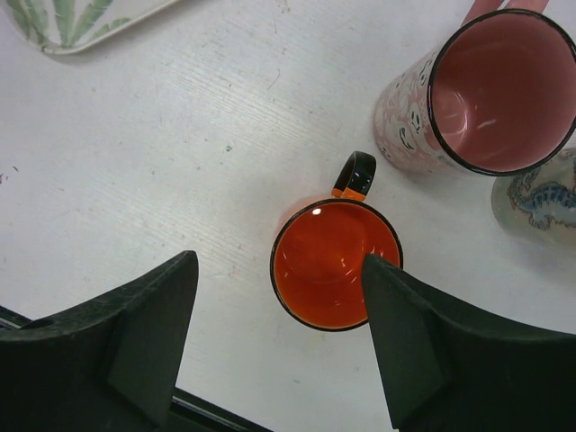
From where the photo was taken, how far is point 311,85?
0.298m

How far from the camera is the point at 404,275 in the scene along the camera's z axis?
0.373 feet

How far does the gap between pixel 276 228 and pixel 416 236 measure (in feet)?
0.409

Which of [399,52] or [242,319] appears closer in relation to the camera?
[399,52]

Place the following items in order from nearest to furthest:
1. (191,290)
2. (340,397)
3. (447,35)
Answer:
(191,290)
(447,35)
(340,397)

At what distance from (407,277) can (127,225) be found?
268mm

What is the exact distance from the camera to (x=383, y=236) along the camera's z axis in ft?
0.782

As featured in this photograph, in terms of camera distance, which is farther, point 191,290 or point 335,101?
point 335,101

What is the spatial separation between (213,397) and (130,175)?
220 millimetres

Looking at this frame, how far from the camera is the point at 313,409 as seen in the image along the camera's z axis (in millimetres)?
337

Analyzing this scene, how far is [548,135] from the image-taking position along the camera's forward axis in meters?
0.196

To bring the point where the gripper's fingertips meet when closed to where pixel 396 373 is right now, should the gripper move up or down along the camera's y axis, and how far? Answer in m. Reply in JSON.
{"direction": "down", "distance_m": 0.028}

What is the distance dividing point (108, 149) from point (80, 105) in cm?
4.3

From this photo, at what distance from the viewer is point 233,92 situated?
29.8 centimetres

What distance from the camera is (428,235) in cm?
31.6

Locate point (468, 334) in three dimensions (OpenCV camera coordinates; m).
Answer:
(0.033, 0.022, 0.064)

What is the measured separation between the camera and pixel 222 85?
0.973ft

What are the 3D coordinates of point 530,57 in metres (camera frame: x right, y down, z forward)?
(0.140, -0.091, 0.201)

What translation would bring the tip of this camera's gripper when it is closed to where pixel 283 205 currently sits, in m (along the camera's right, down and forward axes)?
(0.000, -0.027, 0.161)

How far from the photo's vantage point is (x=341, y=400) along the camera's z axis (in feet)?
1.101

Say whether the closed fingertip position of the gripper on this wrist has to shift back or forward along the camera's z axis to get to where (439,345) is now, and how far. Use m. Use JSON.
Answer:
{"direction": "back", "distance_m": 0.073}

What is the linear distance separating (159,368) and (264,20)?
0.913 ft

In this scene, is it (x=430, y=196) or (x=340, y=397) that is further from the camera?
(x=340, y=397)

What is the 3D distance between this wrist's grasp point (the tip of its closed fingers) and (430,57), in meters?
0.142

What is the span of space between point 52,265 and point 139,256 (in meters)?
0.079

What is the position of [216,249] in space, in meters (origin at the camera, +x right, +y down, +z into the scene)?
(-0.062, 0.031, 0.315)

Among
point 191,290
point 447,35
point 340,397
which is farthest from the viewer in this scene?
point 340,397
